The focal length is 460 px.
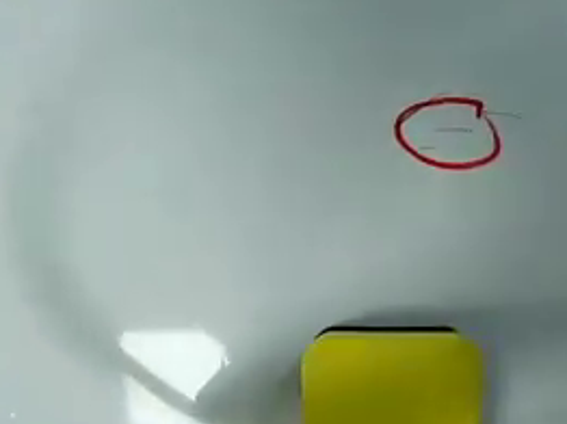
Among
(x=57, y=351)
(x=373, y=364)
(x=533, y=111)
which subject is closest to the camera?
(x=373, y=364)

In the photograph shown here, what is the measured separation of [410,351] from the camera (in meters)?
0.114

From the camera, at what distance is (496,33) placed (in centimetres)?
14.8

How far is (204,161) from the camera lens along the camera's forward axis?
0.162m

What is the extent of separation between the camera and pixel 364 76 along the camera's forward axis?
15.5 cm

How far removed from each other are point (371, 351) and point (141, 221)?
0.096 meters

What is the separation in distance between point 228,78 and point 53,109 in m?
0.084

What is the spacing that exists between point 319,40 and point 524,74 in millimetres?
76

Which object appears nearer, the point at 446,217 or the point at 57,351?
the point at 446,217

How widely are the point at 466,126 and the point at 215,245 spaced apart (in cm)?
9.5

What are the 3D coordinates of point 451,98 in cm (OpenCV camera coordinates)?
(5.6, -4.1, 14.7)

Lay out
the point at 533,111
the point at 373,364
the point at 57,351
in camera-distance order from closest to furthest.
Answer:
1. the point at 373,364
2. the point at 533,111
3. the point at 57,351

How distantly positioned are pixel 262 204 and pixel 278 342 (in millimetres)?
46

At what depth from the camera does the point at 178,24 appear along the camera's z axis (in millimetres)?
175

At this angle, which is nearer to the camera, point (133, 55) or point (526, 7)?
point (526, 7)

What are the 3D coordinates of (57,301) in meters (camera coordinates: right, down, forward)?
(-0.093, 0.033, 0.167)

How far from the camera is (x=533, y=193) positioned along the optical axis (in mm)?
136

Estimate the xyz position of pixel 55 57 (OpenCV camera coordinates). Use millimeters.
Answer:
(-110, -74, 188)

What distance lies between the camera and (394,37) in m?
0.155

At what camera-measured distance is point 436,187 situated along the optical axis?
0.143 metres

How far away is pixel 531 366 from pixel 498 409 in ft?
0.060

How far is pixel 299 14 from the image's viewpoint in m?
0.164

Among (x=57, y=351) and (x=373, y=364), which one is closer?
(x=373, y=364)
